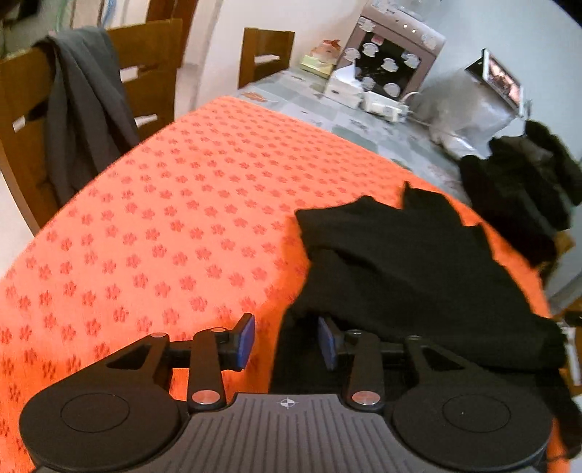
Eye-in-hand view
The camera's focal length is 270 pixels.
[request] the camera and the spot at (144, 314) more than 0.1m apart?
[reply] Yes
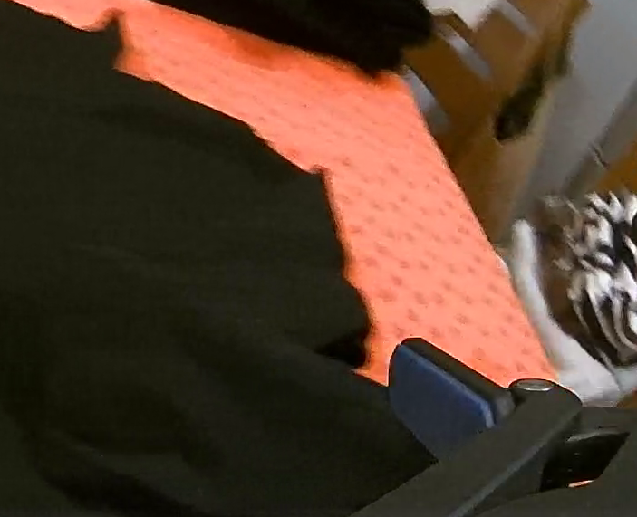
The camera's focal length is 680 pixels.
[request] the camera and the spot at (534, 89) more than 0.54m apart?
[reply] Yes
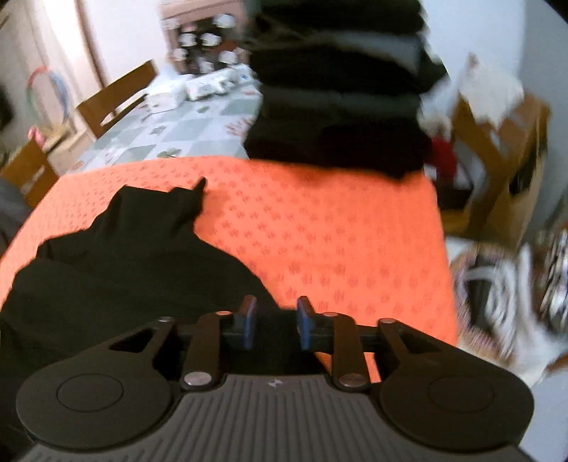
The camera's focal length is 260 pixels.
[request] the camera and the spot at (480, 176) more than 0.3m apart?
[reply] Yes
